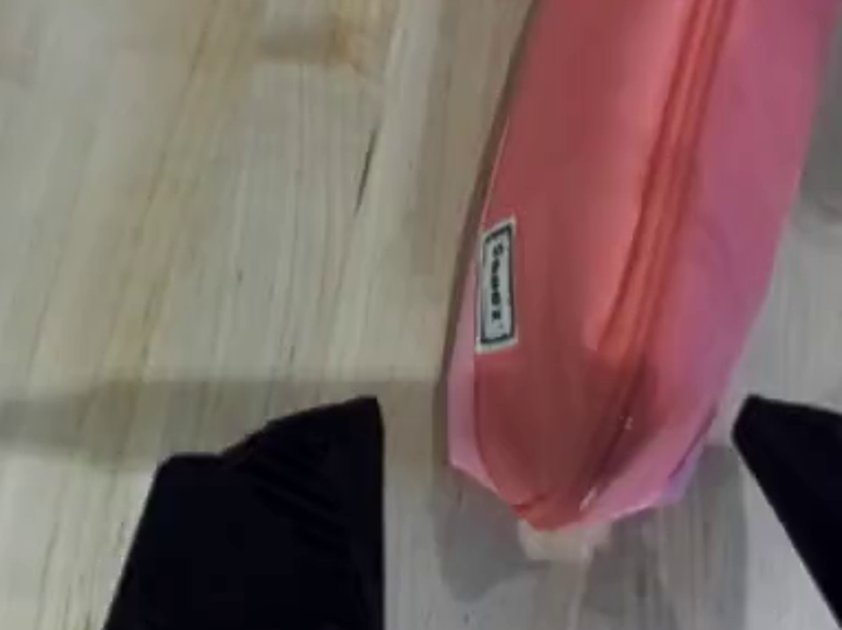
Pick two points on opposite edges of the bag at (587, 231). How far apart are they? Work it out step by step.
Physical size ≈ 8.1 cm
Edge pixels: (483, 205), (767, 277)
Size in the image = √((767 − 483)² + (277 − 205)²) = 293 px
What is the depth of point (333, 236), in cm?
27.3
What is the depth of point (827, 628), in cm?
26.6
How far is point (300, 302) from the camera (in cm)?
26.8
